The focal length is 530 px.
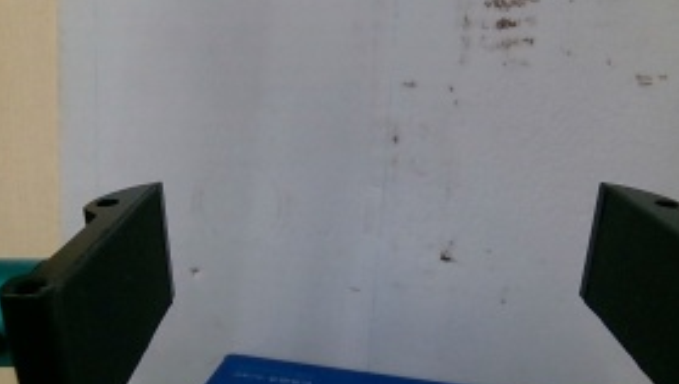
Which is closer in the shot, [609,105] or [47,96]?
[609,105]

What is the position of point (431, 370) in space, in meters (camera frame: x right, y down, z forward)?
(0.057, 0.110, 0.322)

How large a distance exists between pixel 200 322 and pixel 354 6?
21.4 cm

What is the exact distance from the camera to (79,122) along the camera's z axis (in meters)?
0.325

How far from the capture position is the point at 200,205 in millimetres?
323

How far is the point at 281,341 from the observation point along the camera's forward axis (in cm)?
33.0

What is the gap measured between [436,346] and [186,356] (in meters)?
0.160

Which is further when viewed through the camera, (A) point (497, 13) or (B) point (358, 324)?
(B) point (358, 324)

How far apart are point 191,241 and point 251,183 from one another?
0.179 ft

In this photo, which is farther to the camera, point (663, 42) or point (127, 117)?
point (127, 117)

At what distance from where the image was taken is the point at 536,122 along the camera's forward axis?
0.295 m

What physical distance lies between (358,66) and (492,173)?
9.7 cm

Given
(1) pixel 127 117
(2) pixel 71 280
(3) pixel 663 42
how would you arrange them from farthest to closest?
(1) pixel 127 117, (3) pixel 663 42, (2) pixel 71 280

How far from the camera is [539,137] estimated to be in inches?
11.65

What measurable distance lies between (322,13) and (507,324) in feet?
0.690

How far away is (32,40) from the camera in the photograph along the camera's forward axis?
339 mm

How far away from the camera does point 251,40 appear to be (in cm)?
30.6

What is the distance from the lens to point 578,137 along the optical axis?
29.4cm

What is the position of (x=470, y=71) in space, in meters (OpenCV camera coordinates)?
(0.073, -0.067, 0.295)

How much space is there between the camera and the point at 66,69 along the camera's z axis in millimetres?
321

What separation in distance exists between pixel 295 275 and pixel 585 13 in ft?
0.719

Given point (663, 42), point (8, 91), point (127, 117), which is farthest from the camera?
point (8, 91)

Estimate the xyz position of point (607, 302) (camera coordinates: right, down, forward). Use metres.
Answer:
(0.054, 0.022, 0.107)
